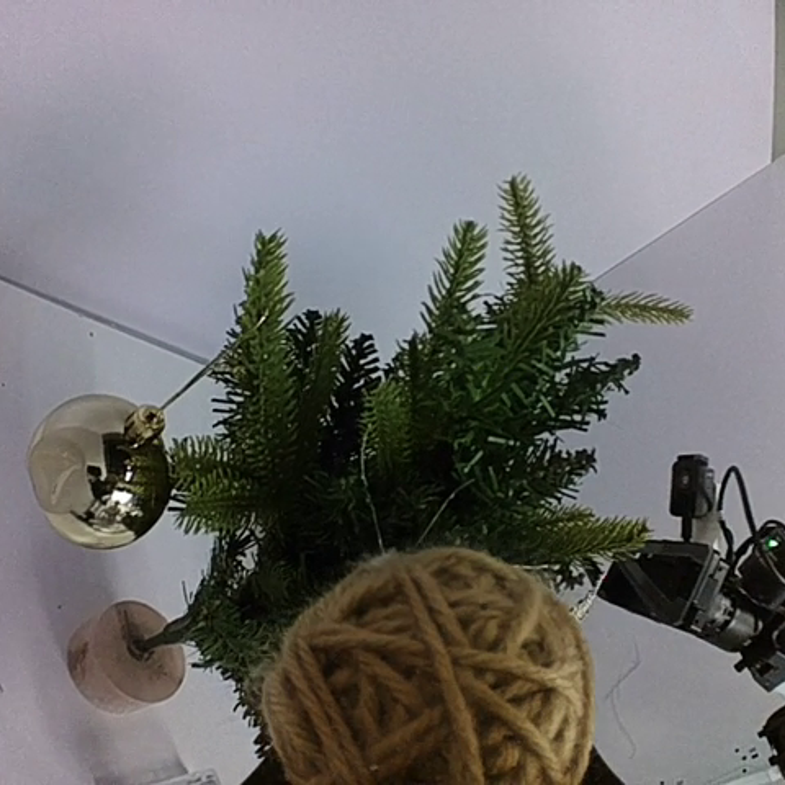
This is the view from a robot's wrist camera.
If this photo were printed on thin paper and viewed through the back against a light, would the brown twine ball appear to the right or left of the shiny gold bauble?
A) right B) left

B)

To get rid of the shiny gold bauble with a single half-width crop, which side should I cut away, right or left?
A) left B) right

A)

